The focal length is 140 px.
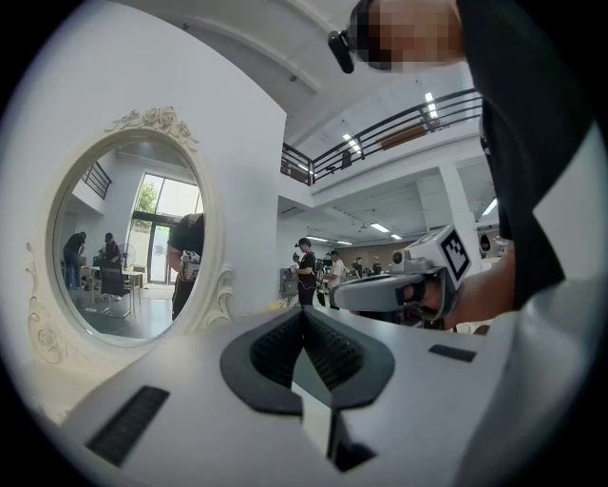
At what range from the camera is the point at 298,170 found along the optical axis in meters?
3.109

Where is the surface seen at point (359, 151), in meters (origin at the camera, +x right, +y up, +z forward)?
(1.142, 1.831, 2.526)

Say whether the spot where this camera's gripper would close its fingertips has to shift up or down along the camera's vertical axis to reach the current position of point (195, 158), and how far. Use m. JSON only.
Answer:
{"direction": "up", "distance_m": 0.287}

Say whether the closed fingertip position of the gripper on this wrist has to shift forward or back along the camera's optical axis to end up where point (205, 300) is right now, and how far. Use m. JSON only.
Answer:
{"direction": "forward", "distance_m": 0.192}

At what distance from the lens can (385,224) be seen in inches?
156.48

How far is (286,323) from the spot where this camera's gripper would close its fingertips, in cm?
3.1

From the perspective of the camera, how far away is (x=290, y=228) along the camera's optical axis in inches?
165.84

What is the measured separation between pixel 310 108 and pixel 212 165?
4483 millimetres

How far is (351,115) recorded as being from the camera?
2.863m

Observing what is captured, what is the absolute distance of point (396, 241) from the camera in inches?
168.37

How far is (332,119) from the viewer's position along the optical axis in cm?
308.1

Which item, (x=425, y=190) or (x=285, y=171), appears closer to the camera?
(x=425, y=190)

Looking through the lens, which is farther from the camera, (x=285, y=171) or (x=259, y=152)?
(x=285, y=171)

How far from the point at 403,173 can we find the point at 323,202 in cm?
159.0

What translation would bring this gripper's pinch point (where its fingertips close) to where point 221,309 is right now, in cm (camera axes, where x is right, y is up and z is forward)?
(-22.8, -13.0, 22.5)

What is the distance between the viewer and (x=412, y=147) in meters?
1.528

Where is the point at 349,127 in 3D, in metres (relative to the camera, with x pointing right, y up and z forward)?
(1.229, 3.061, 3.162)

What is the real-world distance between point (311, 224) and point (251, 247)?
403.4 centimetres

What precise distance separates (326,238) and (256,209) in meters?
4.165

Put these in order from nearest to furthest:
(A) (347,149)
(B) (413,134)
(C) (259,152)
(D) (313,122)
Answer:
1. (C) (259,152)
2. (B) (413,134)
3. (A) (347,149)
4. (D) (313,122)

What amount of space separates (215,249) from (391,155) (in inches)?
99.32

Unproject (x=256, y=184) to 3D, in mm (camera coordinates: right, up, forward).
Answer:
(-171, 213, 495)

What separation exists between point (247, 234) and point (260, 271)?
0.437 ft

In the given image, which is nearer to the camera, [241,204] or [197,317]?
[197,317]

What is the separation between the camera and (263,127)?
0.539m

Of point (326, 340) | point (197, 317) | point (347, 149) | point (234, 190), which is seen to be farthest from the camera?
point (347, 149)

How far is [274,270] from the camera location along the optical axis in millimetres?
520
